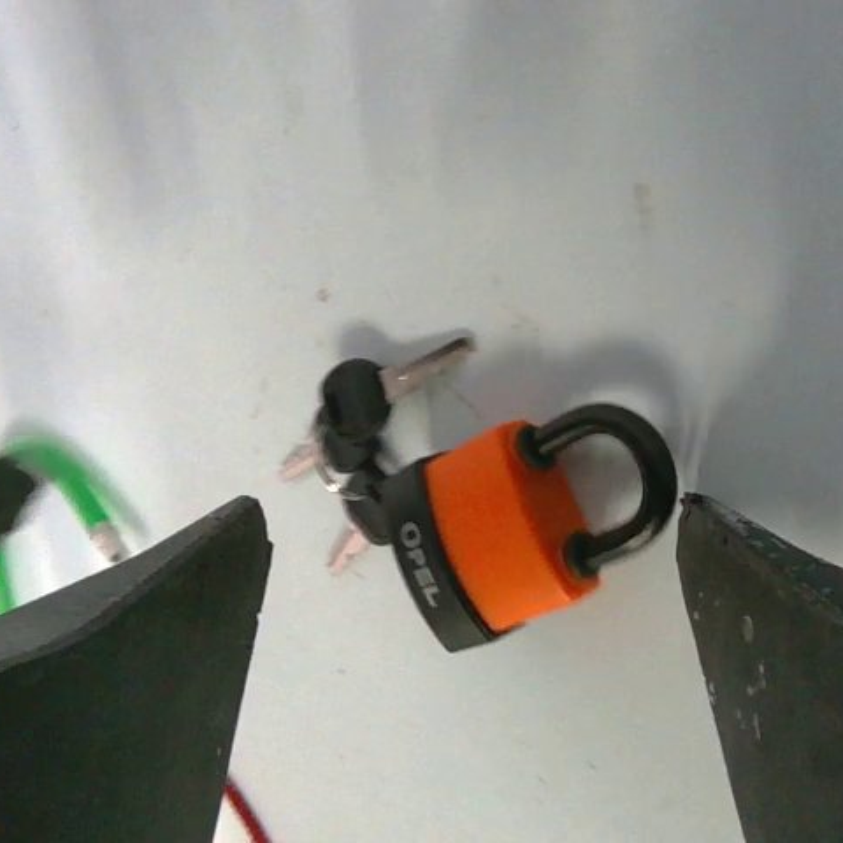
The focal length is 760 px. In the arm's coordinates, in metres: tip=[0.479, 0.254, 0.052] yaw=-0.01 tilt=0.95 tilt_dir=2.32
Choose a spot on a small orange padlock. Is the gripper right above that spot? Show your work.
Small orange padlock: at (503, 557)
Where the gripper would land: (515, 495)
Gap right in the picture ≈ -0.002 m
Gap up in the picture ≈ -0.013 m
Picture right, in the arm's axes = (cos(yaw), sin(yaw)) = (cos(-0.01), sin(-0.01)) = (1.000, -0.010)
Picture up, in the arm's axes = (-sin(yaw), cos(yaw)) = (0.010, 1.000)
Move = gap right × picture right + gap up × picture up = -0.002 × (1.000, -0.010) + (-0.013) × (0.010, 1.000) = (-0.002, -0.013) m
Target = tip + move = (0.479, 0.254) + (-0.002, -0.013) = (0.477, 0.241) m
Distance to move = √((-0.002)² + (-0.013)²) = 0.013 m
Lined up (within 0.02 m)? 0.013 < 0.02, so yes
